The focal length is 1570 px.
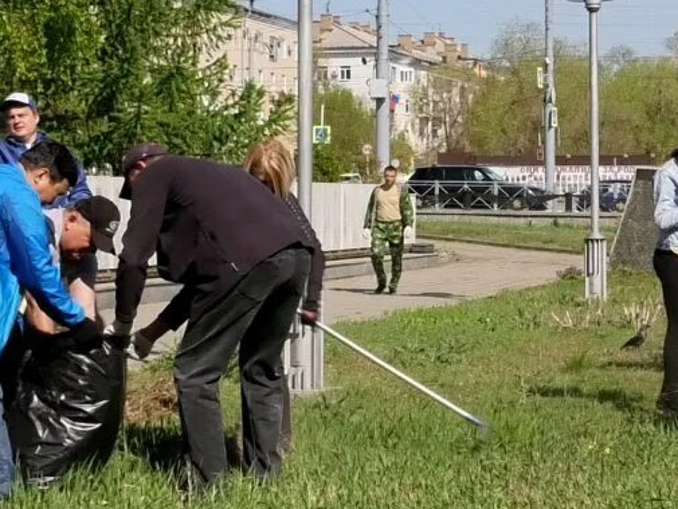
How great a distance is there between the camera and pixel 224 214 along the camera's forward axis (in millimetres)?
6121

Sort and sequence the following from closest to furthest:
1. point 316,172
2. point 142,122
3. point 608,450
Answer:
point 608,450 → point 142,122 → point 316,172

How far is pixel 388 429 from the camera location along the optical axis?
25.1 ft

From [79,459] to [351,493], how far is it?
1.07 m

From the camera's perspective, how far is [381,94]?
34.2 m

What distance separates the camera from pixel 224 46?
31910mm

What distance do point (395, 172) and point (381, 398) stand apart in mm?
10697

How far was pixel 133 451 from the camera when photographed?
22.6 feet

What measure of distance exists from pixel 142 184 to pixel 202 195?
232 millimetres

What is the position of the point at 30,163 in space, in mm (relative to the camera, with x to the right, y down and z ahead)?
(-1149, -341, 5941)

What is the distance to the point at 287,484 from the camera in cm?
609

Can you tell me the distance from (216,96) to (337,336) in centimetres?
2312

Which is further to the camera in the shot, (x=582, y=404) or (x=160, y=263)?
(x=582, y=404)

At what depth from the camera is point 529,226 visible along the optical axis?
4550 cm

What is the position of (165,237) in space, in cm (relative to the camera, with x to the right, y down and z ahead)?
(-68, -7, 623)

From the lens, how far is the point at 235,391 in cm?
943

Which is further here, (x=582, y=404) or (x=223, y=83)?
(x=223, y=83)

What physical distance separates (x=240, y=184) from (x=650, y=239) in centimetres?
1704

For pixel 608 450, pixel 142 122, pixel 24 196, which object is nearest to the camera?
pixel 24 196

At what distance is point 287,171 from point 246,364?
99cm

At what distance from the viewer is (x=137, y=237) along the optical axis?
6059 millimetres

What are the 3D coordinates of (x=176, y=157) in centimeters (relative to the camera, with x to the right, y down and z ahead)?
(-66, -39, 644)

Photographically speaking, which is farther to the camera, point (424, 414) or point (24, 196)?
point (424, 414)
